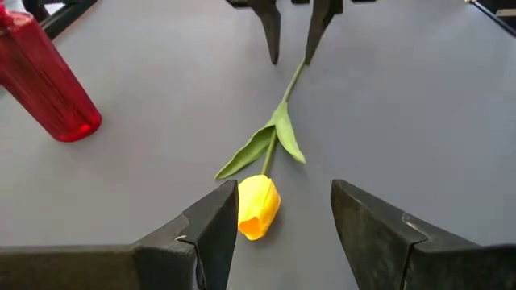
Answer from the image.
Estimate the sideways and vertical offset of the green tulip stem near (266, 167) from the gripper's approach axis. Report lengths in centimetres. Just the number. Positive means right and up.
-0.5, -4.6
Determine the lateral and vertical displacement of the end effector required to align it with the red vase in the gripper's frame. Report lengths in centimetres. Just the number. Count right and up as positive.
-20.7, 3.4
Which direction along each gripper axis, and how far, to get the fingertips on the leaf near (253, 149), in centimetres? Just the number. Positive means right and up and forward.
-1.8, -3.4, 14.4
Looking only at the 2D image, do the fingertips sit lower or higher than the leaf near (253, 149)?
lower
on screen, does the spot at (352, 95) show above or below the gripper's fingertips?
above
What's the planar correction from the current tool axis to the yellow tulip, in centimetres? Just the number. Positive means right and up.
-1.1, -4.2
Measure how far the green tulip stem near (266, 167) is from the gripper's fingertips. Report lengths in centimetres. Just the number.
13.4
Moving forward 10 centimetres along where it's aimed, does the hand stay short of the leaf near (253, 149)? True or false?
true
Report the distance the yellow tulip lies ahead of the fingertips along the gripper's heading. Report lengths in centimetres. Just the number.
6.7
